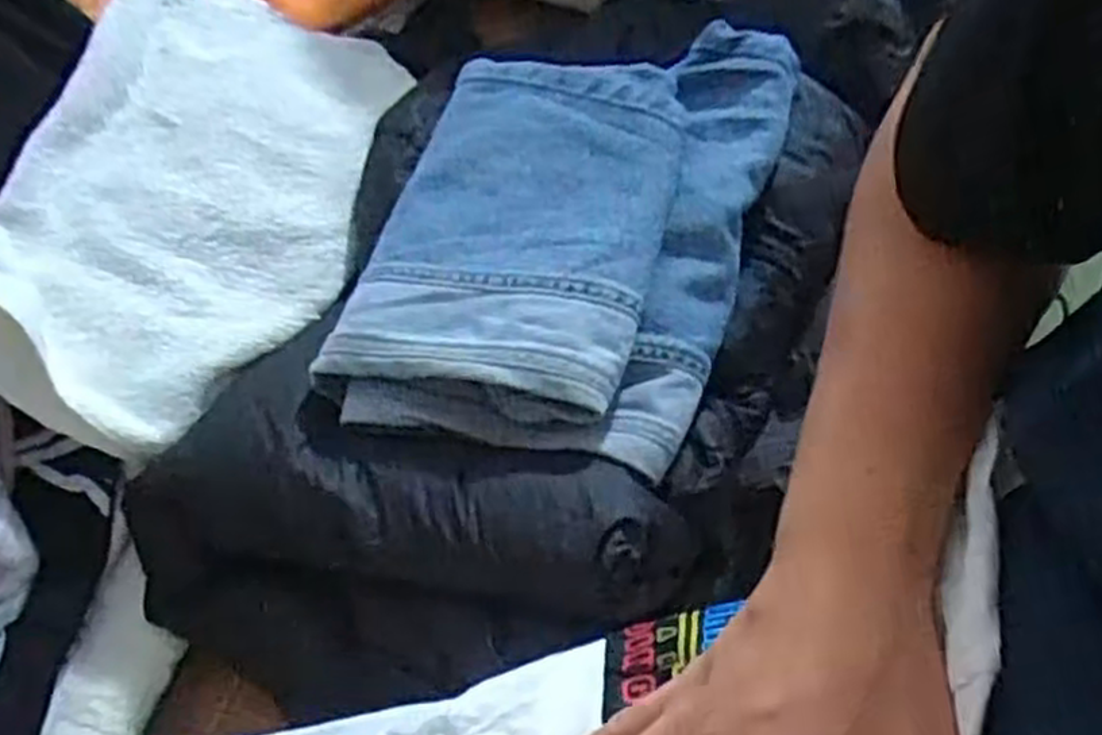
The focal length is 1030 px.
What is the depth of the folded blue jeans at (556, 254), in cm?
54.1
